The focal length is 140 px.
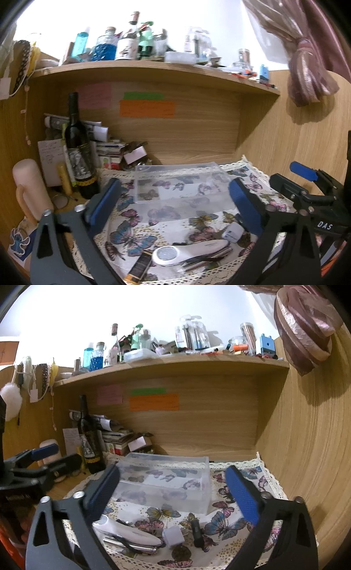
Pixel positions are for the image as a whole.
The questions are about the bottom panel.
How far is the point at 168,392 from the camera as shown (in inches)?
19.75

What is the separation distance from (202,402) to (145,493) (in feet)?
1.204

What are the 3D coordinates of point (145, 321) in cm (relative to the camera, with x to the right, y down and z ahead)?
(-11.8, -48.5, 45.1)

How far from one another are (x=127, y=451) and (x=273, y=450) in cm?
51.6

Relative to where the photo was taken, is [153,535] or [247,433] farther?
[247,433]

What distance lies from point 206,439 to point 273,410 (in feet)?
0.920

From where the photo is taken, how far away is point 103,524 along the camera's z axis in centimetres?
19.0

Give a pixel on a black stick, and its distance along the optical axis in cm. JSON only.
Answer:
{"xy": [196, 531], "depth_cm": 20.2}

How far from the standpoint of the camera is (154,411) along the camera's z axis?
0.532 metres

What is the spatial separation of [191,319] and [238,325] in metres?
0.204

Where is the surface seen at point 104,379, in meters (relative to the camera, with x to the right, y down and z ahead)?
(-0.231, -0.173, 0.394)

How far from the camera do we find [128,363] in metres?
0.285

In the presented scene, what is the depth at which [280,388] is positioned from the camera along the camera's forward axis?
0.270 metres

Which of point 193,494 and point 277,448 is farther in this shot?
point 277,448

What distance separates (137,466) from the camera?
0.480m

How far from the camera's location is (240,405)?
461 millimetres

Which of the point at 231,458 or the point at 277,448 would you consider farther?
the point at 231,458

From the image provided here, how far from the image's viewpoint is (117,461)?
476 millimetres
